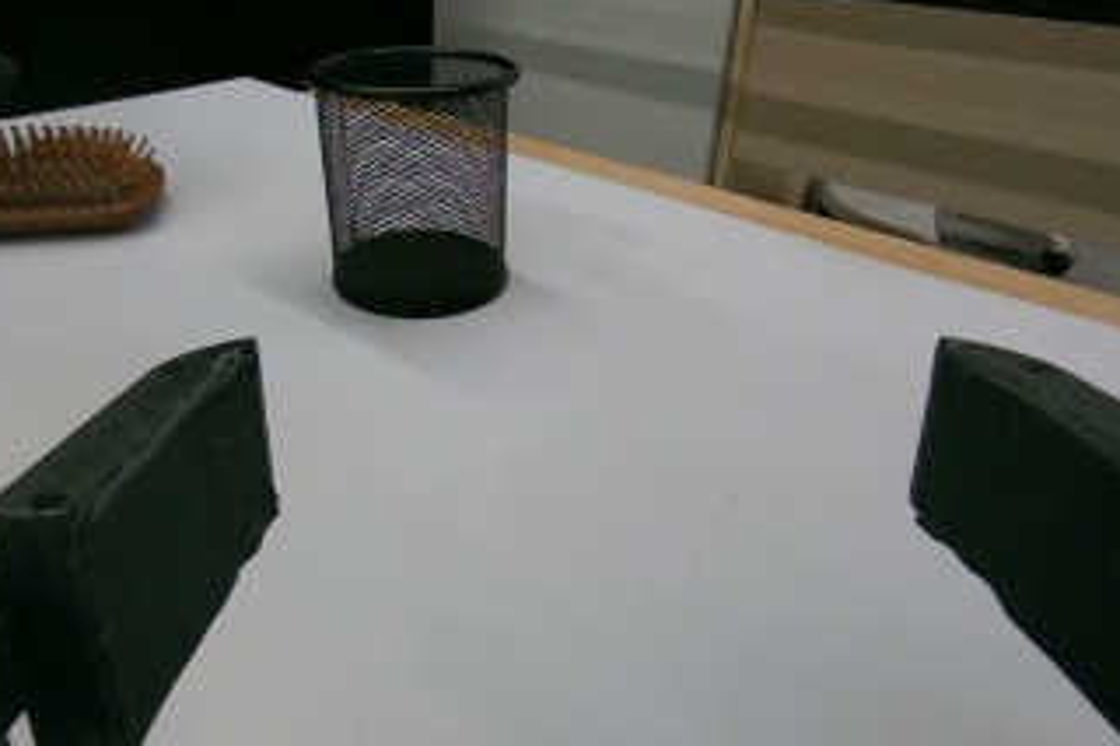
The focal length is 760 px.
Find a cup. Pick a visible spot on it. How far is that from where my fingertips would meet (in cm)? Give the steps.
Where the fingertips would meet: at (586, 369), depth ~ 11.2 cm
Cup: at (411, 99), depth ~ 28.5 cm
Ahead = object depth - fingertip depth = 28.5 - 11.2 = 17.3 cm
Right of the fingertips ~ -5.2 cm
Down from the fingertips ~ -9.1 cm
Distance = sqrt(ahead**2 + right**2 + down**2) = sqrt(17.3**2 + (-5.2)**2 + (-9.1)**2) = 20.2 cm
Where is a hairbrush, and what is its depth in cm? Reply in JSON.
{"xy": [19, 176], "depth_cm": 39.8}
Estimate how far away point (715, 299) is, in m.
0.359
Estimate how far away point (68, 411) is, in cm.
26.4
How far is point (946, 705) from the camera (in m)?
0.179
